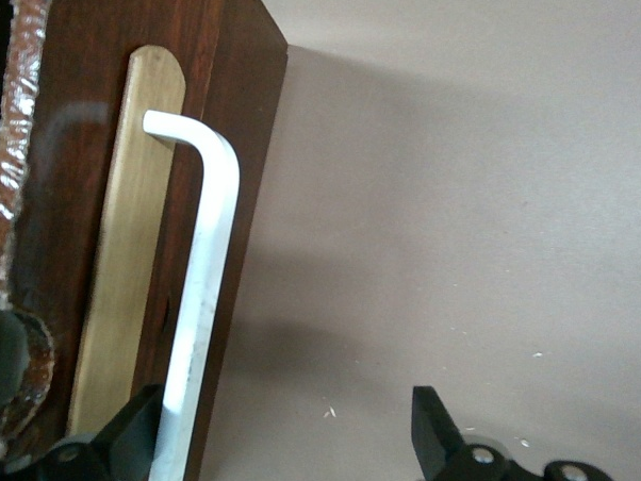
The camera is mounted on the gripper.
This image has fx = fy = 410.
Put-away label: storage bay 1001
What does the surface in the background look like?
It is a plain, smooth greyish surface with a few small white flecks on it.
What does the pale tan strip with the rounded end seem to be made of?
Wood
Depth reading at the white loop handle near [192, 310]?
12.7 cm
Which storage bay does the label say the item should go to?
Bay 1001
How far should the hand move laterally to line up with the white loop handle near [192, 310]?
left by 2.8 cm
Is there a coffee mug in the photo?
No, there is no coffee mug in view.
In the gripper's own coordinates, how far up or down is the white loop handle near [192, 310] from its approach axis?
up by 4.7 cm
